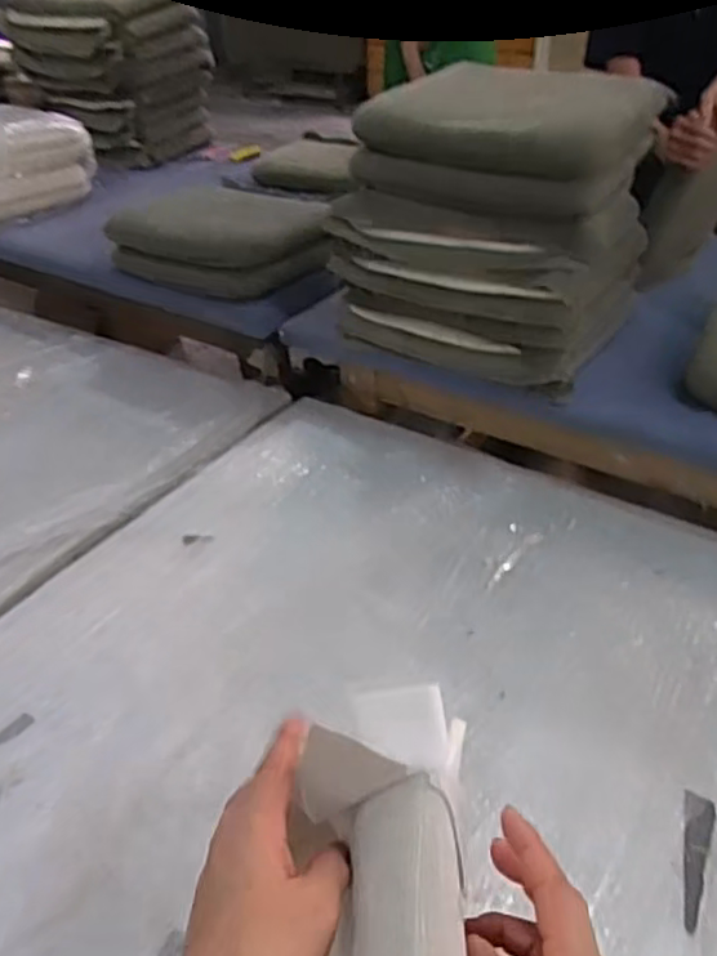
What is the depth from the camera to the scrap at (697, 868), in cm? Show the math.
Edges: (697, 793), (694, 934)
Real span across the line of sight ~ 15.3 cm
Apparent span = sqrt((697 - 694)**2 + (934 - 793)**2) = 141 px
Focal length ~ 800 px
Distance from the camera = focal length * real span / apparent span = 800 * 15.3 / 141 = 86.8 cm
